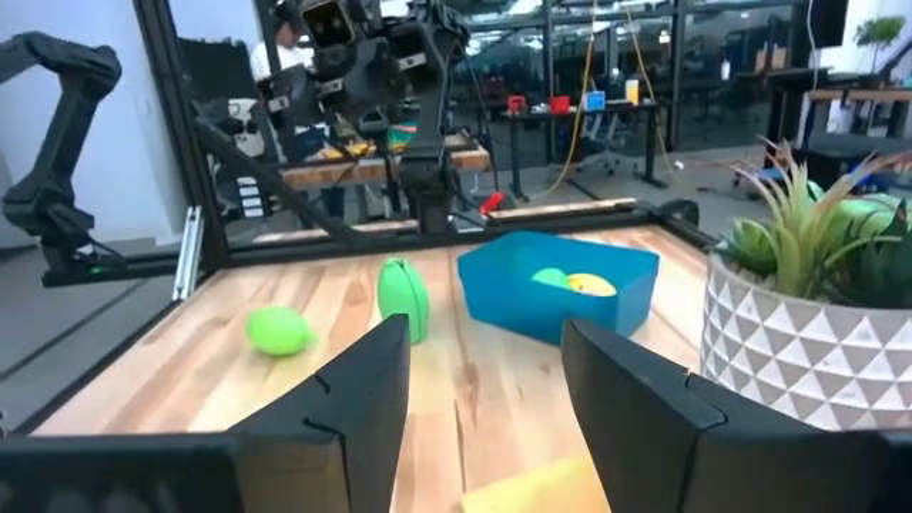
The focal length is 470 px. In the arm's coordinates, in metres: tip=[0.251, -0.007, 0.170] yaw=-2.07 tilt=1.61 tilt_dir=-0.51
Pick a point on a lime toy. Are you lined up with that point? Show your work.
Lime toy: at (280, 334)
Where the gripper would land if it went straight down: below the image
Error right in the image ≈ -0.197 m
Error up in the image ≈ 0.316 m
Image right, in the arm's axes = (cos(yaw), sin(yaw)) = (cos(-2.07), sin(-2.07)) = (-0.479, -0.878)
Image up, in the arm's axes = (-sin(yaw), cos(yaw)) = (0.878, -0.479)
Move = error right × image right + error up × image up = -0.197 × (-0.479, -0.878) + 0.316 × (0.878, -0.479) = (0.372, 0.022) m
Target = tip + move = (0.251, -0.007) + (0.372, 0.022) = (0.623, 0.015) m
Distance to move = √(0.372² + 0.022²) = 0.373 m
Lined up (within 0.02 m)? 0.373 ≥ 0.02, so no
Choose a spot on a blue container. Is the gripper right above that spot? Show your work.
Blue container: at (527, 307)
Where the gripper would land if it went straight down: below the image
Error right in the image ≈ 0.050 m
Error up in the image ≈ 0.317 m
Image right, in the arm's axes = (cos(yaw), sin(yaw)) = (cos(-2.07), sin(-2.07)) = (-0.479, -0.878)
Image up, in the arm's axes = (-sin(yaw), cos(yaw)) = (0.878, -0.479)
Move = error right × image right + error up × image up = 0.050 × (-0.479, -0.878) + 0.317 × (0.878, -0.479) = (0.254, -0.196) m
Target = tip + move = (0.251, -0.007) + (0.254, -0.196) = (0.505, -0.203) m
Distance to move = √(0.254² + (-0.196)²) = 0.321 m
Lined up (within 0.02 m)? 0.321 ≥ 0.02, so no
